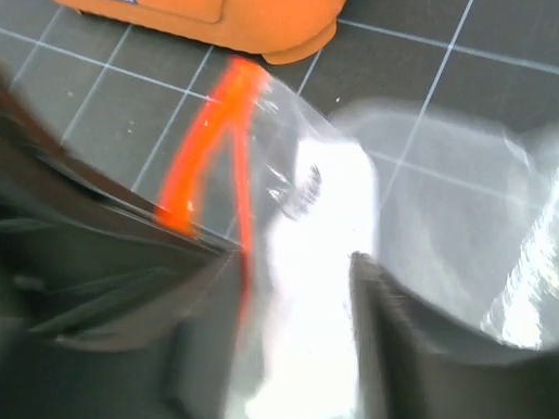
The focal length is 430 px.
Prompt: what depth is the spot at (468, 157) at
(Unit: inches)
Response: 12.1

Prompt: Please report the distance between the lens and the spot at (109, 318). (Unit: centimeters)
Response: 16.1

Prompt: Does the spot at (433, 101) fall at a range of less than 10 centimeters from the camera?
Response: no

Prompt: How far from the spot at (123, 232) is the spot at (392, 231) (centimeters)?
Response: 21.4

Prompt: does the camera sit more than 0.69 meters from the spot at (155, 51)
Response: no

